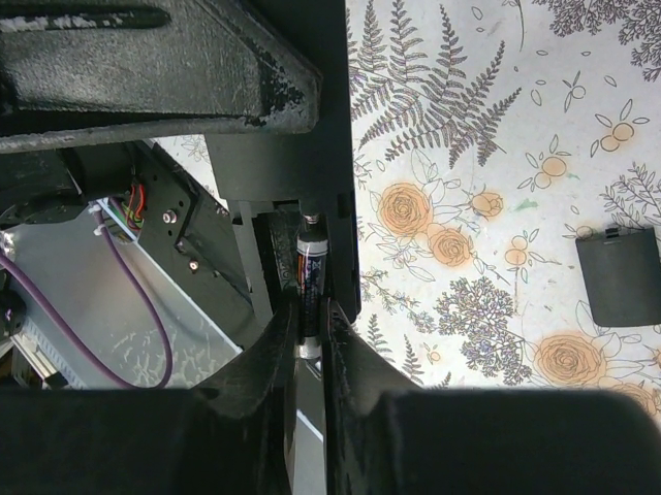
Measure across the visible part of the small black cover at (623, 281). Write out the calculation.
True span ~ 5.9 cm
Opposite edges: (613, 229), (632, 326)
Apparent span = sqrt((632 - 613)**2 + (326 - 229)**2) = 99 px
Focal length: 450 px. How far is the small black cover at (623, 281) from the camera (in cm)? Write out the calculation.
Depth = focal length * true span / apparent span = 450 * 5.9 / 99 = 26.8 cm
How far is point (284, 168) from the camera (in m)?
0.117
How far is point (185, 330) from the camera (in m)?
0.508
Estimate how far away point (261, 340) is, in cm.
10.3
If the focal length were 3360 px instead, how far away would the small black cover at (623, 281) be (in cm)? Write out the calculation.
Depth = focal length * true span / apparent span = 3360 * 5.9 / 99 = 200.2 cm
